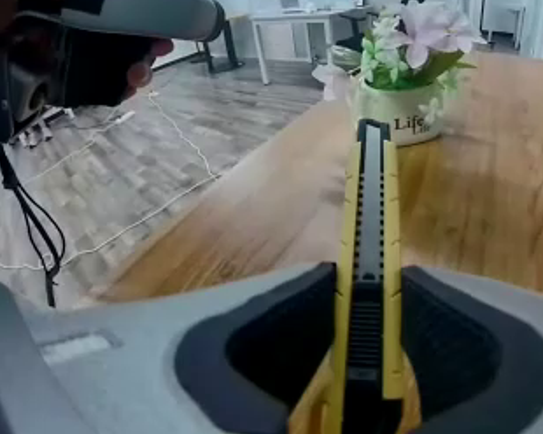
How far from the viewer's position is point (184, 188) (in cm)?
174.6

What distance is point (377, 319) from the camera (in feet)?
0.352

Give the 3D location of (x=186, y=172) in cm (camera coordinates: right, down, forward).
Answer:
(-58.5, -28.2, 187.1)

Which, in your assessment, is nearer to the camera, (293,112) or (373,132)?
(373,132)

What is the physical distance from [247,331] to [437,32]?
0.265 m

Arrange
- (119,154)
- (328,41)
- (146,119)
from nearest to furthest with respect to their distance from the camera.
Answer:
(328,41), (119,154), (146,119)

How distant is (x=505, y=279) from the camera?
159 millimetres

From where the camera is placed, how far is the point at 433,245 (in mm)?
203

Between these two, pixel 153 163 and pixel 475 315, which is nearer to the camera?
pixel 475 315

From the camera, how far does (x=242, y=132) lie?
6.943 ft

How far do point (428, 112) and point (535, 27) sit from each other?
3203mm

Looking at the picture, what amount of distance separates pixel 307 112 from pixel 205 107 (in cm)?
254.2

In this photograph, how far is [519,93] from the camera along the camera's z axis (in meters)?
0.306

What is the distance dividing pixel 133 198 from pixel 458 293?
6.477 ft

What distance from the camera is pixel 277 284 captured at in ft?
0.318

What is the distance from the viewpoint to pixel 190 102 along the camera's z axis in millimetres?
2890

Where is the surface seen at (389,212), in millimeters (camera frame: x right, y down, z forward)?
(54, 0, 116)

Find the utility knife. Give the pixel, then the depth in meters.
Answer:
(370, 273), 0.112 meters
